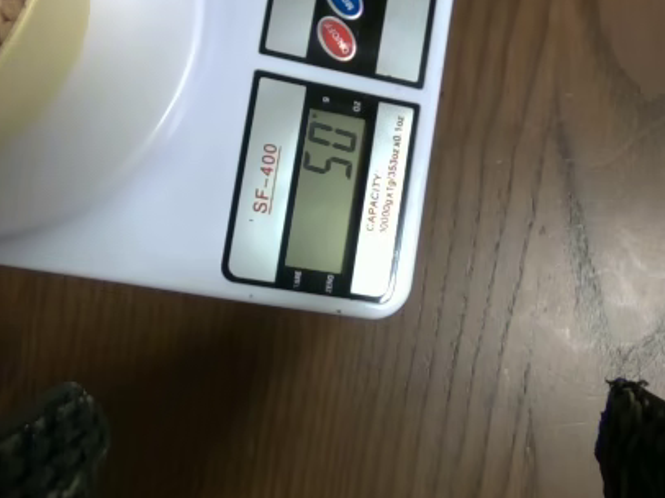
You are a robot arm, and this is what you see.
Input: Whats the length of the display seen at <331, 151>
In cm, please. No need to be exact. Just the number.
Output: 5
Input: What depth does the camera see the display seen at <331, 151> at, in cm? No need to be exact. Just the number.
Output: 18
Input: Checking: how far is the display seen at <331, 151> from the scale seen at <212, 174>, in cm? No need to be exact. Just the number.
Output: 4
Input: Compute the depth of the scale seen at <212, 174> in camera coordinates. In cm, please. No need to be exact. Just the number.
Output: 17
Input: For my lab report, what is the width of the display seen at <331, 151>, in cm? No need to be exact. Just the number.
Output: 2
